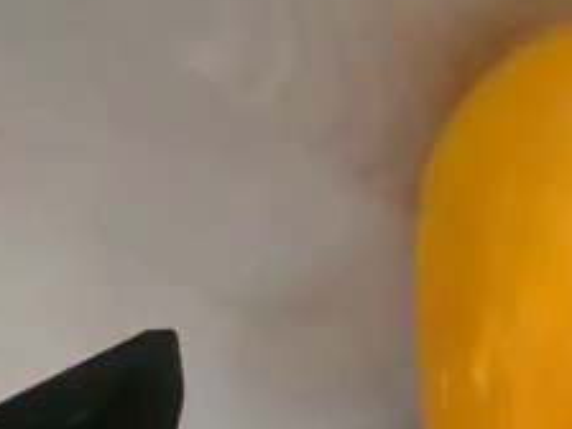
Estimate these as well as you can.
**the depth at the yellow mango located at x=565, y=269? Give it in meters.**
Roughly 0.140 m.

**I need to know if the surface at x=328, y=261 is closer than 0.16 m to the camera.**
No.

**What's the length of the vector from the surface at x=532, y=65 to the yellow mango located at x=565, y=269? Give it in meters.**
Roughly 0.037 m.

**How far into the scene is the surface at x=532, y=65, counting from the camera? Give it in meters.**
Roughly 0.145 m.

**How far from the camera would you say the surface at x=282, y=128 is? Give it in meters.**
Roughly 0.177 m.

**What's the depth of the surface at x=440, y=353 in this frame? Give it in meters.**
Roughly 0.157 m.

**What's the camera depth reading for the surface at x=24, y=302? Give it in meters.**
Roughly 0.206 m.

